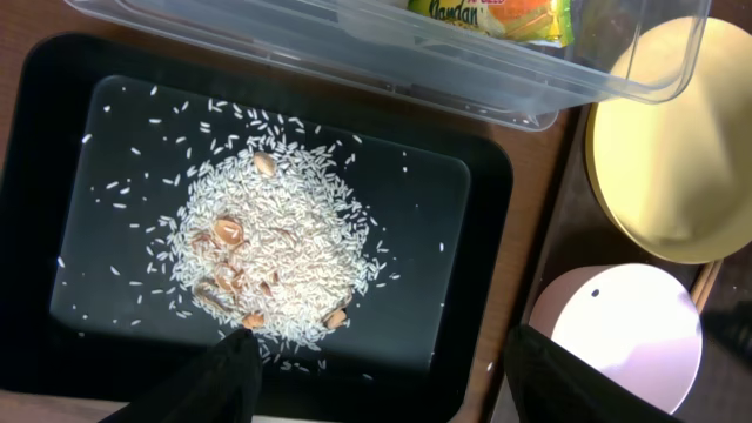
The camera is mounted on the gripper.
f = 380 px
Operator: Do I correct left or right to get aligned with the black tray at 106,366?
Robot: left
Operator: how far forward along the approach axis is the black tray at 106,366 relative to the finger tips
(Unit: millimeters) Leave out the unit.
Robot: 94
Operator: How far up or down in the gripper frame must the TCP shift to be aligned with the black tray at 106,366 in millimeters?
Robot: down: 113
